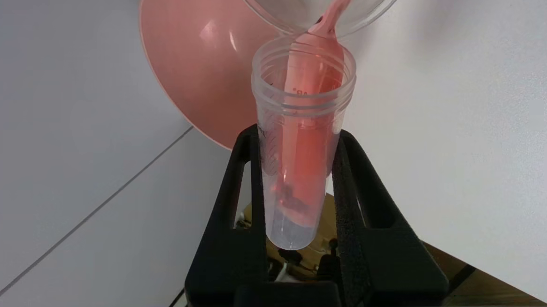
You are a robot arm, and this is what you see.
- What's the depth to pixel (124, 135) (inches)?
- It's about 13.5 inches away.
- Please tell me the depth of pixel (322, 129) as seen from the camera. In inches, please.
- Roughly 4.1 inches.
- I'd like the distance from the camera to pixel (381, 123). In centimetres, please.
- Pixel (381, 123) sits about 26.5 centimetres away.
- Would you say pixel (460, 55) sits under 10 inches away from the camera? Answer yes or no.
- yes
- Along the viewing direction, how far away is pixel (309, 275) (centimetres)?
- Its depth is about 251.0 centimetres.
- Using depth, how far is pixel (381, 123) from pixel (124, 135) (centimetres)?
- approx 27.5 centimetres
